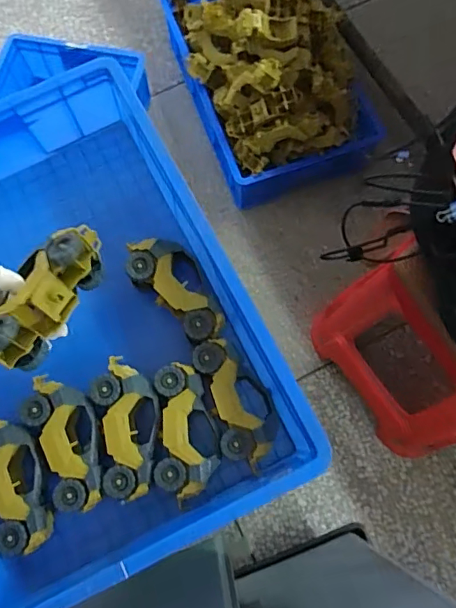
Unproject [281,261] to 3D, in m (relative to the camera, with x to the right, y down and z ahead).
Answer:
(0.131, -0.103, 1.181)

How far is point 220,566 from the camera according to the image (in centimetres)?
65.8

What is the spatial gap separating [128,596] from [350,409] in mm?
618

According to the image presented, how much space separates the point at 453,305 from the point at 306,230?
66.1cm

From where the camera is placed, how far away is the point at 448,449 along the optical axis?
103.7 centimetres

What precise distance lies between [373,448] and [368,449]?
1.2cm

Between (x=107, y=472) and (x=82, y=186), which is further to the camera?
(x=82, y=186)

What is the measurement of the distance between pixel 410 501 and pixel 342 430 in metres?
0.199

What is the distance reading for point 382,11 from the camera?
1419 mm

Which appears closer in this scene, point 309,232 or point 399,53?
point 309,232

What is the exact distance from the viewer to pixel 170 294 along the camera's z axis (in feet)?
1.991

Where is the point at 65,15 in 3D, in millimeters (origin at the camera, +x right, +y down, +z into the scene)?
(-483, -850, 1403)

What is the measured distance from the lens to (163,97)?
133.9cm

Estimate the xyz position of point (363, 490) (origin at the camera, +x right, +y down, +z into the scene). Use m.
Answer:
(0.291, 0.406, 1.012)

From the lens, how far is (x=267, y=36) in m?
1.008

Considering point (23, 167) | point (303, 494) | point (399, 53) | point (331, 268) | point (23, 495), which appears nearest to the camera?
point (23, 495)

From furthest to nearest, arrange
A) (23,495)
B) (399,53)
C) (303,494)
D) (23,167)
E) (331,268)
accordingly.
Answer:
(399,53) > (331,268) > (303,494) > (23,167) > (23,495)

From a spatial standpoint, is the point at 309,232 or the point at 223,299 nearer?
the point at 223,299

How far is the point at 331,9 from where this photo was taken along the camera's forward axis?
45.83 inches

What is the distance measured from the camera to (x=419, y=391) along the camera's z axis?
1054 mm

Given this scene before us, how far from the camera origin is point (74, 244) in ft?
1.639

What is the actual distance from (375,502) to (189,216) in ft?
2.517

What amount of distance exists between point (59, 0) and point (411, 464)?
1600 mm
